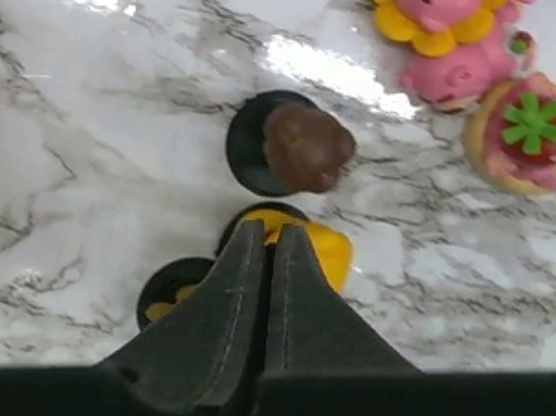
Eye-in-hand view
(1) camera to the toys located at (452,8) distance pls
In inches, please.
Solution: 11.1 inches.
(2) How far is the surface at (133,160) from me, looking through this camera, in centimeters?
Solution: 30.2 centimeters.
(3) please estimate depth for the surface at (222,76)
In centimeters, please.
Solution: 30.2 centimeters.
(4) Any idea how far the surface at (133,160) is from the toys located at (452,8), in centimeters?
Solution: 14.5 centimeters.
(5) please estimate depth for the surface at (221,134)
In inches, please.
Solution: 12.1 inches.
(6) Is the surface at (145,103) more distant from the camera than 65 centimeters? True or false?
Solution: False.
